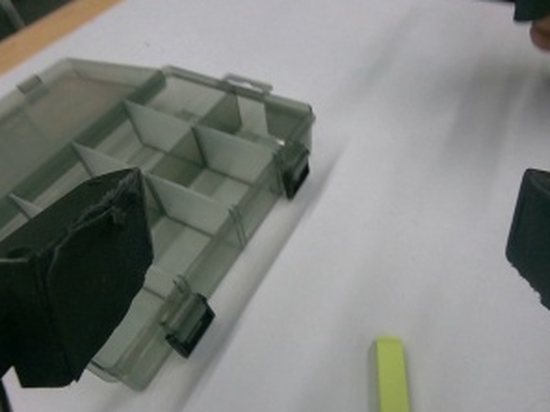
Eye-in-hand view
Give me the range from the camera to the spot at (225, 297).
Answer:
237 mm
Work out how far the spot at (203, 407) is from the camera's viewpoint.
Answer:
201 mm
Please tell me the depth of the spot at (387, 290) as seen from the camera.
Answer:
229 mm
